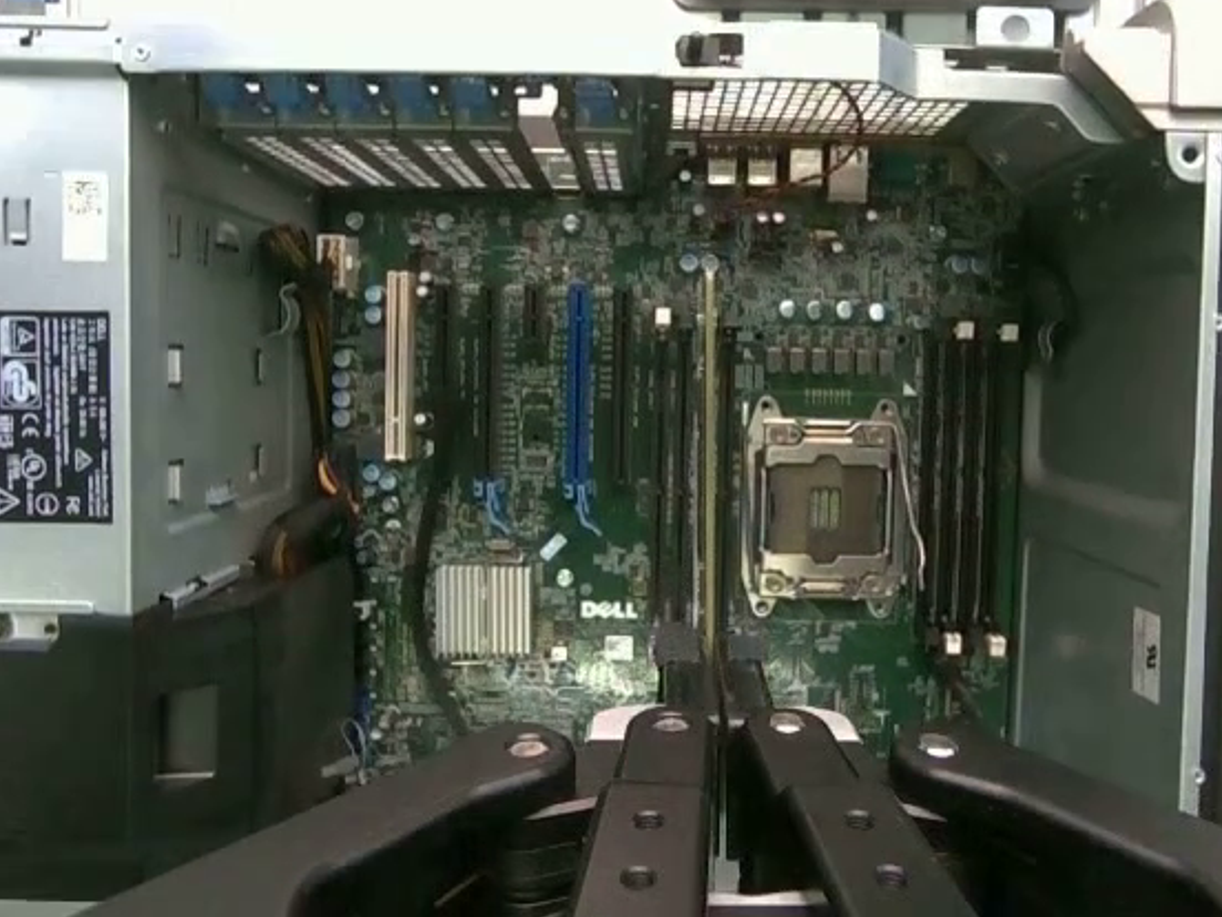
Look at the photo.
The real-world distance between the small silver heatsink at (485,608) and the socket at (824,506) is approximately 0.164 m.
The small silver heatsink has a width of 0.044 m.
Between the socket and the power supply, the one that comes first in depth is the power supply.
